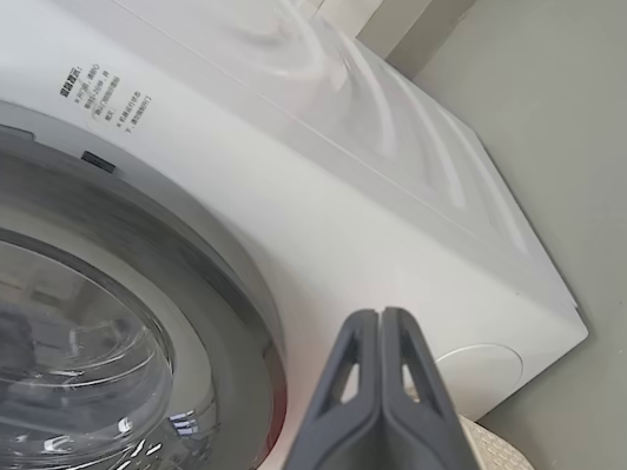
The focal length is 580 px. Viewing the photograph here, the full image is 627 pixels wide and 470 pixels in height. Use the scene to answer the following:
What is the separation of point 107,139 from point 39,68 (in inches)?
2.10

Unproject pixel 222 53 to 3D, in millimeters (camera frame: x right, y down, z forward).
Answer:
(-63, -128, 413)

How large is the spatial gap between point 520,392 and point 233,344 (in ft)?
1.003

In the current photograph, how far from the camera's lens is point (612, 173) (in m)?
0.579

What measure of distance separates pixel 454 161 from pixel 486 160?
113 mm

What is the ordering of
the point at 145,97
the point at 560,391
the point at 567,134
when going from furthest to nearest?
the point at 567,134, the point at 560,391, the point at 145,97

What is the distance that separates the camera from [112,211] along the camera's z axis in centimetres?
34.5

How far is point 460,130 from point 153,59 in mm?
462

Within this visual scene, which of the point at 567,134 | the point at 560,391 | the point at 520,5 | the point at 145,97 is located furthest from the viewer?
the point at 520,5

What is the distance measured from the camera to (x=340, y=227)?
410 mm

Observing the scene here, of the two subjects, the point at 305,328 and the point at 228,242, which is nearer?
the point at 228,242

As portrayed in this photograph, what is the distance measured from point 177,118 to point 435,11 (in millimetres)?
763

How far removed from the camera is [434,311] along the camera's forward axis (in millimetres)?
466

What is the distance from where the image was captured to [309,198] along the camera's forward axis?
1.293ft

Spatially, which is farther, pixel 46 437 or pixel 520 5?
pixel 520 5

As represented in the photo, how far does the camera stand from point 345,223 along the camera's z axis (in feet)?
1.335

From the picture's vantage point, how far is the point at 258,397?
0.453 meters

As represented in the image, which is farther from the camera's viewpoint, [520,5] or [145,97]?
[520,5]

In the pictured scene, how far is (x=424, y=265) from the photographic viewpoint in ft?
1.423

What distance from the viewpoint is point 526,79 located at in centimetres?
77.2

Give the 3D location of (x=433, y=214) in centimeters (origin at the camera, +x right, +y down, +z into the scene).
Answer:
(9.7, -1.6, 45.1)

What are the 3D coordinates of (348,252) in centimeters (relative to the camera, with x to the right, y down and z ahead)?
(2.8, 1.3, 42.3)

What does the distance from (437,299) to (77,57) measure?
0.305 metres
